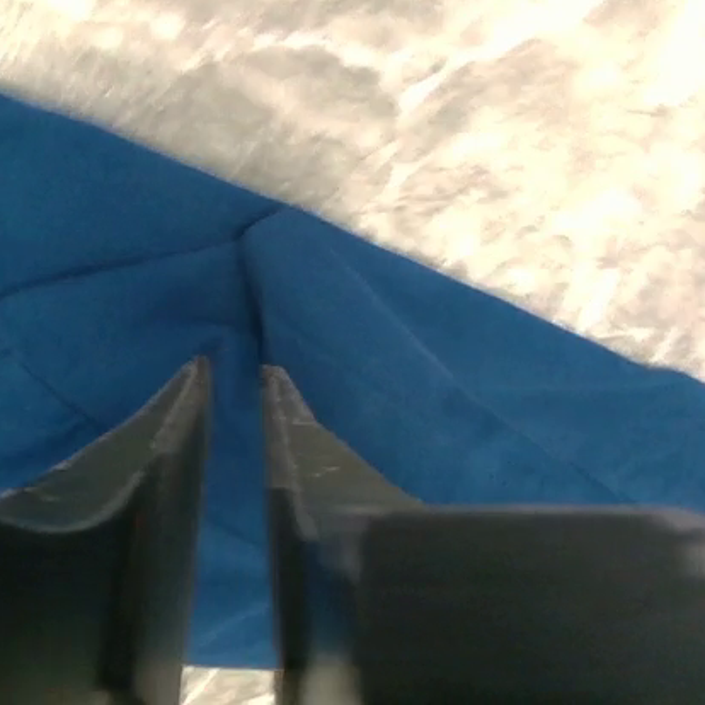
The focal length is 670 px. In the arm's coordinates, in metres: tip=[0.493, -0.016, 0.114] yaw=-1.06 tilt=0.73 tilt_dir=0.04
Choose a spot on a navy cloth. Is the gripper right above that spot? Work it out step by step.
Navy cloth: at (58, 263)
Spot straight below the gripper: (144, 290)
Offset right in the picture ≈ -0.029 m
Offset up in the picture ≈ 0.012 m
Picture right, in the arm's axes = (cos(yaw), sin(yaw)) = (cos(-1.06), sin(-1.06)) = (0.489, -0.872)
Picture up, in the arm's axes = (-sin(yaw), cos(yaw)) = (0.872, 0.489)
Move = offset right · picture right + offset up · picture up = -0.029 · (0.489, -0.872) + 0.012 · (0.872, 0.489) = (-0.004, 0.031) m
New position = tip + move = (0.493, -0.016) + (-0.004, 0.031) = (0.489, 0.015) m
Distance to move = √((-0.004)² + 0.031²) = 0.031 m
Lined up (within 0.02 m)? 0.031 ≥ 0.02, so no
